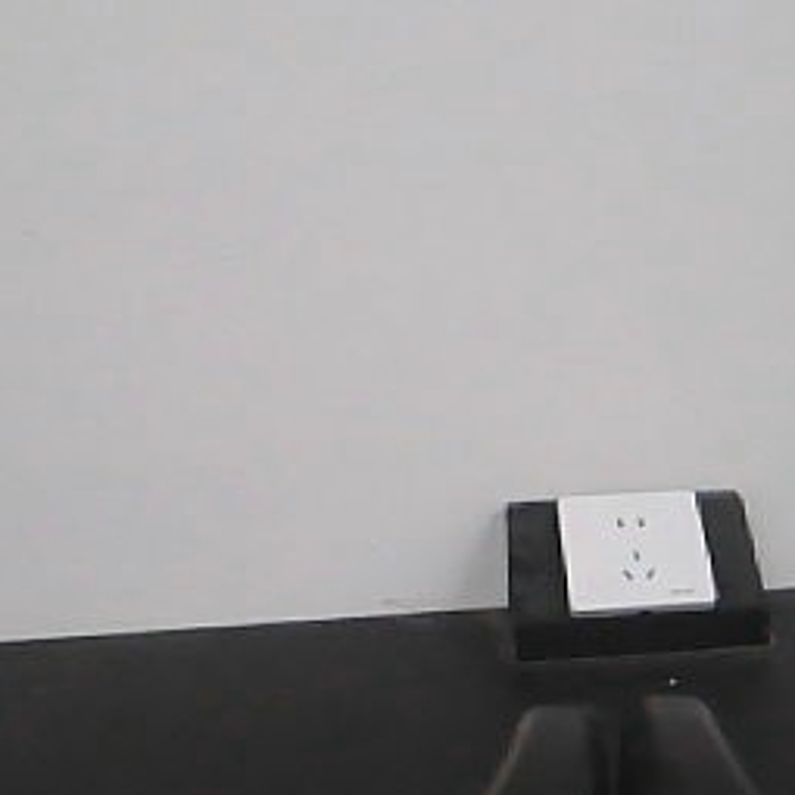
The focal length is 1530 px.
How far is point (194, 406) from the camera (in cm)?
91.6
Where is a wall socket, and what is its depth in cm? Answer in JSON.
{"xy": [634, 550], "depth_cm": 92.1}
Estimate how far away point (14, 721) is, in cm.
81.1
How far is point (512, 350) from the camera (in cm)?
93.2
